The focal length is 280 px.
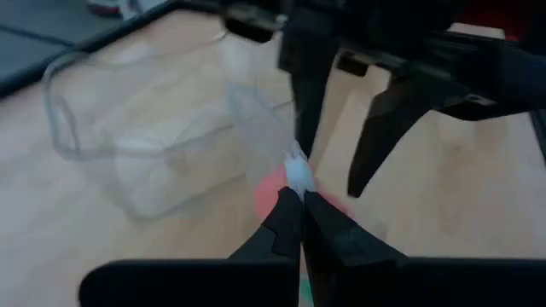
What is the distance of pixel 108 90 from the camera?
1.412 feet

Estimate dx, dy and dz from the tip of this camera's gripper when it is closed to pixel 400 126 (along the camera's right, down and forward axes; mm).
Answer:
(57, -35, 38)

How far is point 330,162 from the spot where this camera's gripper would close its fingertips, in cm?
22.5

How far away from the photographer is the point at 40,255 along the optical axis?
0.246 meters

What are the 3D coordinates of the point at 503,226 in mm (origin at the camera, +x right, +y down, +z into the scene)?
(227, 70, 271)

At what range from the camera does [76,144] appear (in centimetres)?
34.6

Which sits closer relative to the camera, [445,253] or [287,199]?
[287,199]

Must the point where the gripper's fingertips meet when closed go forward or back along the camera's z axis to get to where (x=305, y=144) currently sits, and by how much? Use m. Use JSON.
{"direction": "forward", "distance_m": 0.040}

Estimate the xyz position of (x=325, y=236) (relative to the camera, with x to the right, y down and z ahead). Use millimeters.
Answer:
(13, 20, 69)

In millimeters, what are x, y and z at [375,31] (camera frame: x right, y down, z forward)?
(52, -64, 142)

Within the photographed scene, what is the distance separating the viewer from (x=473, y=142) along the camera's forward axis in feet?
1.161

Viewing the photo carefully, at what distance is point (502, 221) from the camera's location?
274mm

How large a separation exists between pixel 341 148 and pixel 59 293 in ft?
1.020

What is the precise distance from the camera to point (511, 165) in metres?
0.327

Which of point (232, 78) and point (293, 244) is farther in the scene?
point (232, 78)

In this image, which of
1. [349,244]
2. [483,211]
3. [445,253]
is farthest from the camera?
[483,211]

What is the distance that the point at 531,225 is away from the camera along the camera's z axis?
27.1 centimetres

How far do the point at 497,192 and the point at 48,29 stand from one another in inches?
137.34

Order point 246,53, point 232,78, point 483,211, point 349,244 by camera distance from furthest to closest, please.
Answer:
1. point 246,53
2. point 232,78
3. point 483,211
4. point 349,244

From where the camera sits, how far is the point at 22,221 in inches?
10.63

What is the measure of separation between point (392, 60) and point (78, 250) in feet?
0.976

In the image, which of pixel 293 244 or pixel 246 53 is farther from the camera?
pixel 246 53

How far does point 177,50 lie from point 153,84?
120 mm

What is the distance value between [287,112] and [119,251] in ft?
0.856

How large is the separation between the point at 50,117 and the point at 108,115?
0.266ft

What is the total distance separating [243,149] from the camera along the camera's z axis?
13.44 inches

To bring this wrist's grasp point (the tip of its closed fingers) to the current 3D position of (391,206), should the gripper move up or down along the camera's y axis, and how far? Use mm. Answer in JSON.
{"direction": "down", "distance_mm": 34}
